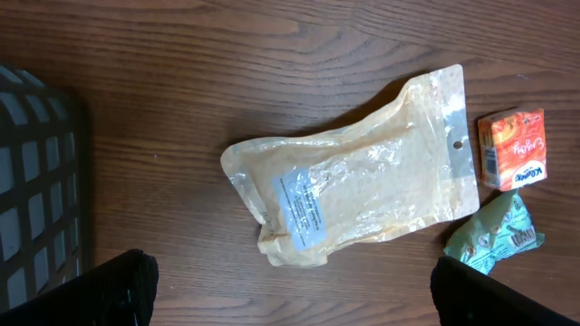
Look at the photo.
- Before I go further, how long is the small orange packet seen at [514, 148]?
- 0.080 m
- What is the depth value of the small orange packet seen at [514, 148]?
- 0.283 m
- What's the distance to the crumpled teal packet seen at [493, 236] from the camera position?
- 0.296 m
